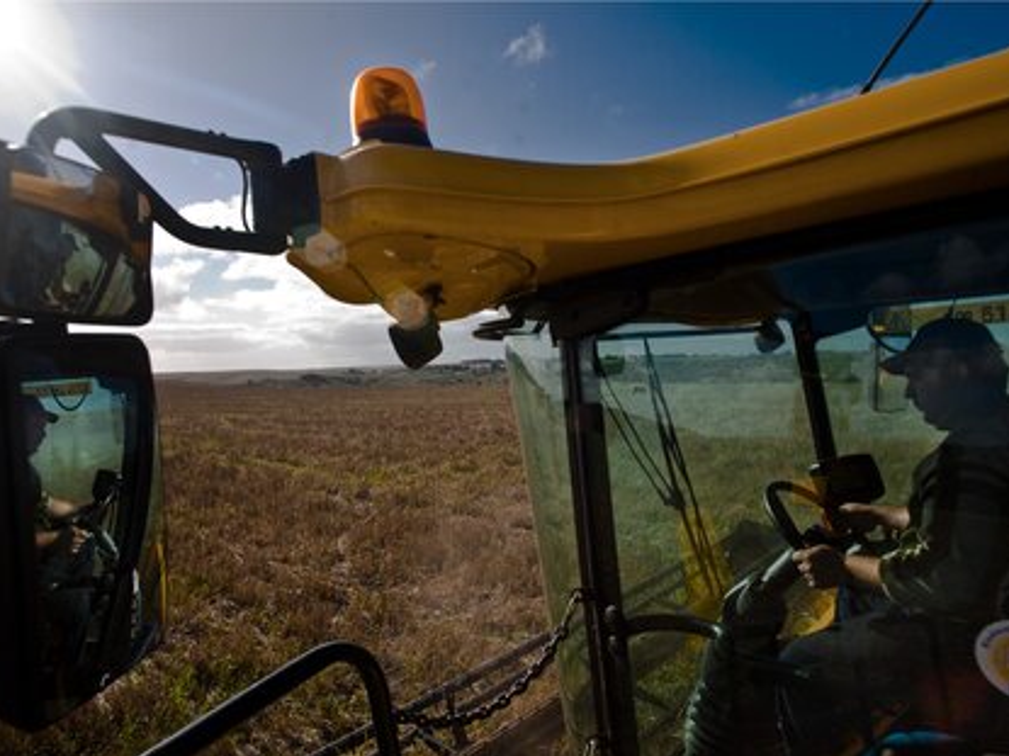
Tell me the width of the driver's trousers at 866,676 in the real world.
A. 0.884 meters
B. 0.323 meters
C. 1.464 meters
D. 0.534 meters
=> B.
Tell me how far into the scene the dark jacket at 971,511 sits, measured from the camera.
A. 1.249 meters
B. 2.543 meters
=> B.
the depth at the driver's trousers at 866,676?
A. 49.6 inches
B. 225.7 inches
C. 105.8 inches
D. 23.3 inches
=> C.
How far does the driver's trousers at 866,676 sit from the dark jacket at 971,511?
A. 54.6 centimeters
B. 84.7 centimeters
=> A.
